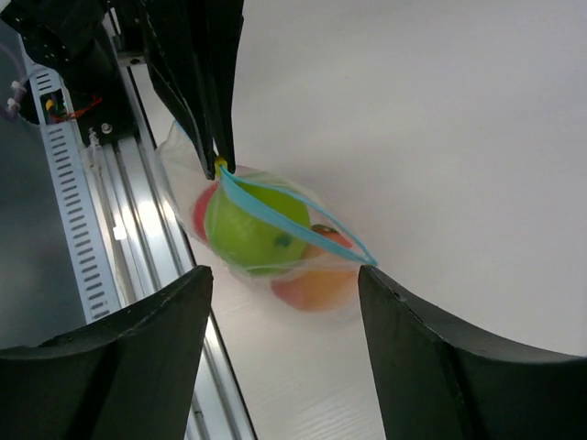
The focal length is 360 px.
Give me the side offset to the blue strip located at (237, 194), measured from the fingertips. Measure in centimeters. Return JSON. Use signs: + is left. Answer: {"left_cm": 3.0}
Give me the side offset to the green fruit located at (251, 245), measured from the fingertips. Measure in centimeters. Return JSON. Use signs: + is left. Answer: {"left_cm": 2.2}
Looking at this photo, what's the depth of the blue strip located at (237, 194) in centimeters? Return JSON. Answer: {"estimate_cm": 21.5}
